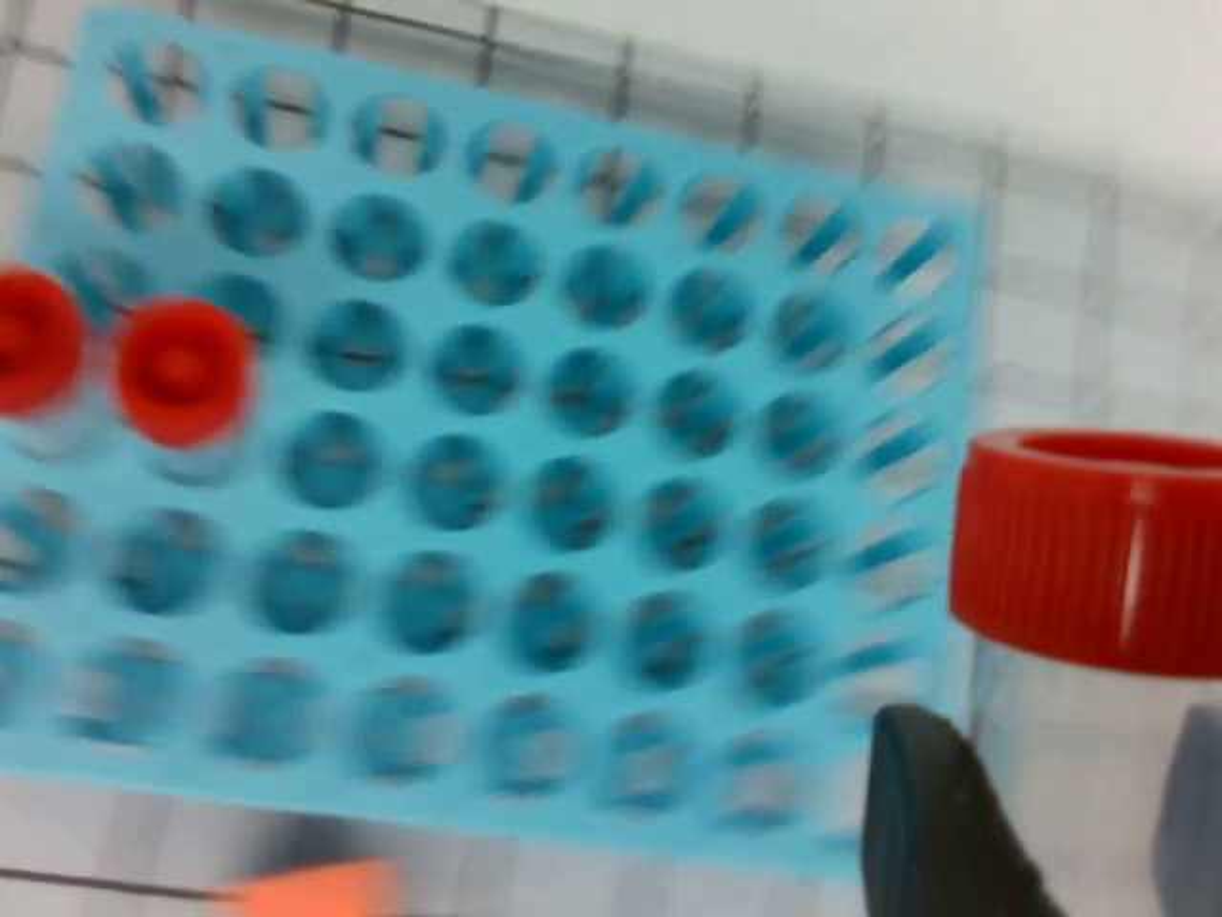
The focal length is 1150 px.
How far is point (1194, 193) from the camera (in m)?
0.457
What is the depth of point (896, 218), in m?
0.361
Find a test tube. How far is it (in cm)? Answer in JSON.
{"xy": [48, 409], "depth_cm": 23.9}
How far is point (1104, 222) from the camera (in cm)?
44.3
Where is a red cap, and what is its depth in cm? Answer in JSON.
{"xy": [184, 352], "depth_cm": 24.6}
